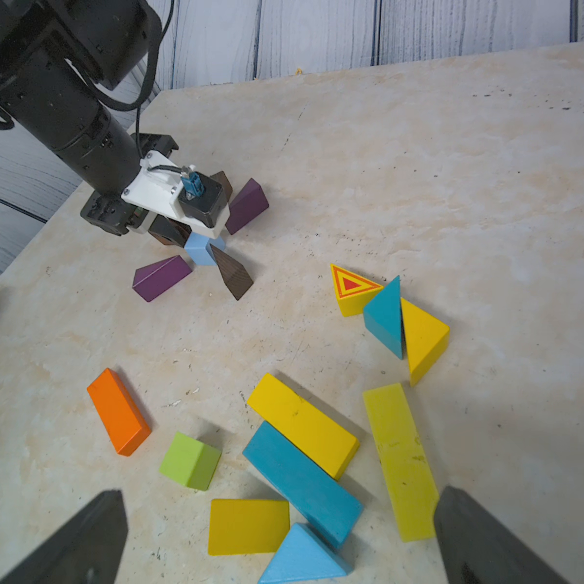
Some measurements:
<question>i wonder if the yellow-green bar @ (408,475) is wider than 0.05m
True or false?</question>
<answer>false</answer>
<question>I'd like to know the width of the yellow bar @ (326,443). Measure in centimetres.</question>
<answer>2.9</answer>
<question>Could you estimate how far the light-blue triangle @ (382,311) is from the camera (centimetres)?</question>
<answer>24.9</answer>
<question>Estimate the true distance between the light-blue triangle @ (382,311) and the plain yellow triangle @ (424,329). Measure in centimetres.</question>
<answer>3.2</answer>
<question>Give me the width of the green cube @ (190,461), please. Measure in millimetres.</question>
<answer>38</answer>
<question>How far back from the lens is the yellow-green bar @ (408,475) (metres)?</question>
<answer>0.205</answer>
